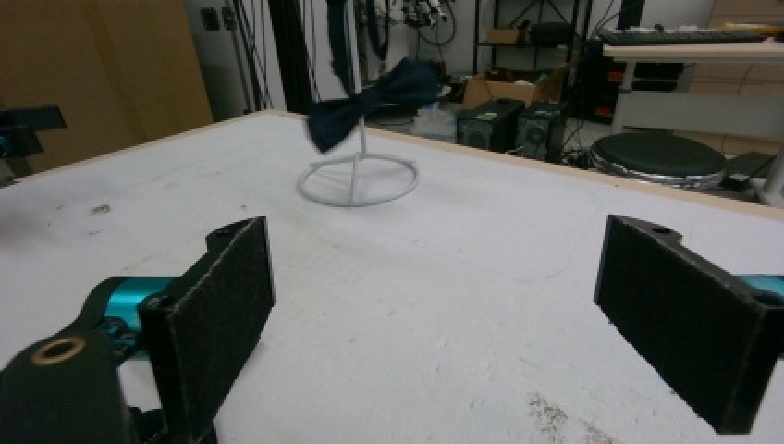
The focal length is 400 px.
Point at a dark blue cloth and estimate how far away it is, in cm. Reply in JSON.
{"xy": [407, 87], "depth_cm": 33.2}
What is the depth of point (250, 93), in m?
2.056
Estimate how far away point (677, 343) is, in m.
0.076
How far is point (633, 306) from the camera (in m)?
0.088
